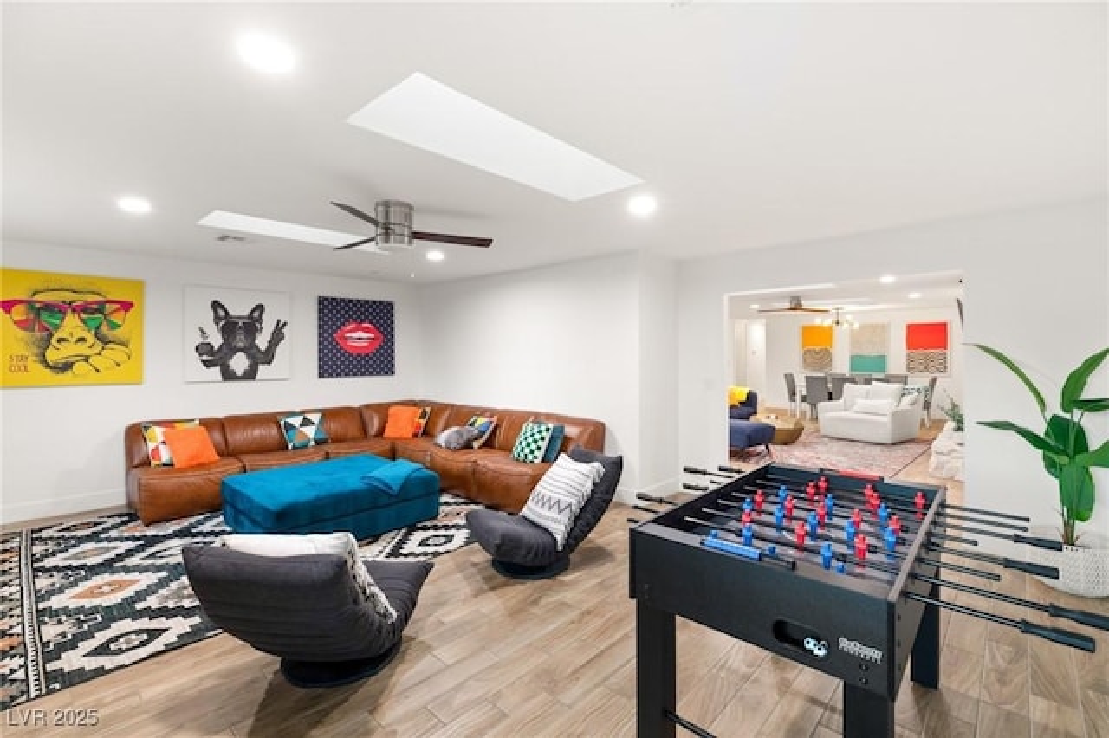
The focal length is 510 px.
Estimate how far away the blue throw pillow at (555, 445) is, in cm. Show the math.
Edge pixels: (561, 424), (549, 462)
Actual size ≈ 37.2 cm
Size in pixels = sqrt((561 - 549)^2 + (462 - 424)^2) = 40 px
Distance = focal length * actual size / size in pixels = 510 * 37.2 / 40 = 474.3 cm
